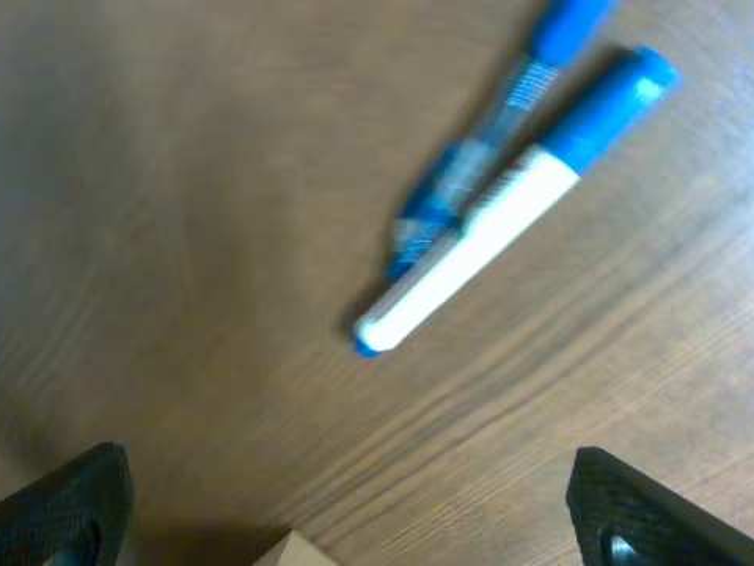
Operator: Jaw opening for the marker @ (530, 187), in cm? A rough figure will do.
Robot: 2
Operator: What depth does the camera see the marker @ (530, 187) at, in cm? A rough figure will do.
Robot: 16
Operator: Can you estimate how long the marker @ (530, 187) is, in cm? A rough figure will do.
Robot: 14
